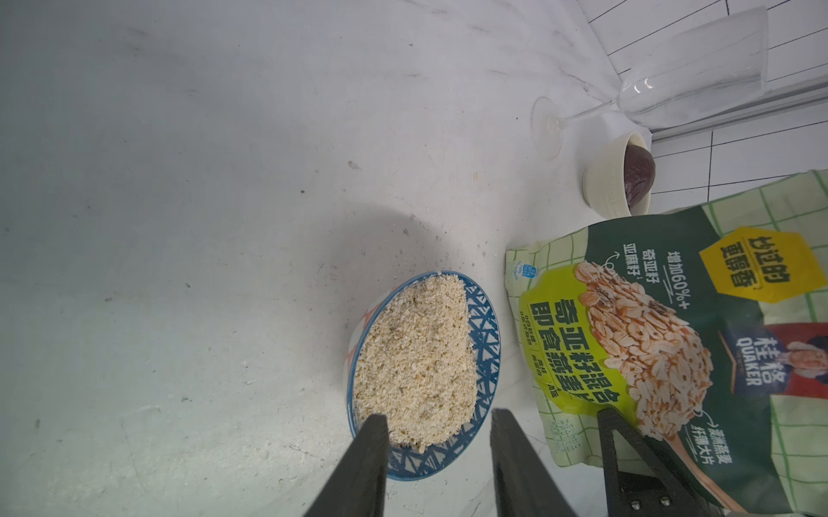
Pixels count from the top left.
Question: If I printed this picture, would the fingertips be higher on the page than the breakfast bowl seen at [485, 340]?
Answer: No.

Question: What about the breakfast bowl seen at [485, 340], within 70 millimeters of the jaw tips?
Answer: no

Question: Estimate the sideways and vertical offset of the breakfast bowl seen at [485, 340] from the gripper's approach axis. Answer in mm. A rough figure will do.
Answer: Go 47 millimeters to the right and 63 millimeters down.

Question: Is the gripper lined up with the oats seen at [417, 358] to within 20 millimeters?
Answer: no

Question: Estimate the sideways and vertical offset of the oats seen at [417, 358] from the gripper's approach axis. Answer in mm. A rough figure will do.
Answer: To center the oats seen at [417, 358] on the tool axis, the gripper moves 3 millimeters to the left and 37 millimeters down.

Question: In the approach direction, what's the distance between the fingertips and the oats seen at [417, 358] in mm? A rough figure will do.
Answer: About 64 millimeters along the axis.

